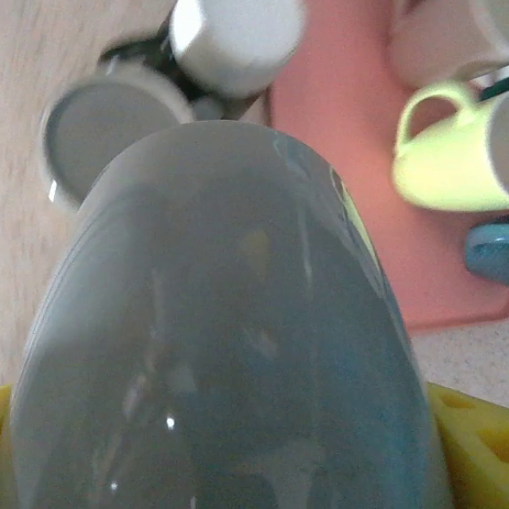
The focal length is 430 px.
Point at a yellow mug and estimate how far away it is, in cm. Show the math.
Location: (494, 156)
Endpoints: (478, 102), (478, 210)
Size in the image = 210 − 102 = 108 px
Actual size ≈ 7.7 cm
Depth = focal length × actual size ÷ size in the image = 430 × 7.7 ÷ 108 = 30.7 cm
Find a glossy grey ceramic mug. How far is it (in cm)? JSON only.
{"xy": [218, 360], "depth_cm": 6.1}
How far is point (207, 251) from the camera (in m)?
0.070
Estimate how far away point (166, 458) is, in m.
0.056
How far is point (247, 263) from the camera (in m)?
0.069
